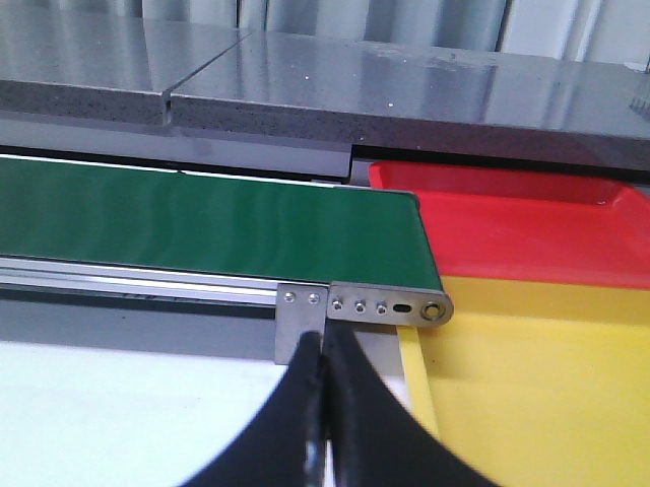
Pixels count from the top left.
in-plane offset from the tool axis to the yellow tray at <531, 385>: right 14.3 centimeters; down 14.9 centimeters
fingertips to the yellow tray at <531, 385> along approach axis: 18.7 centimeters
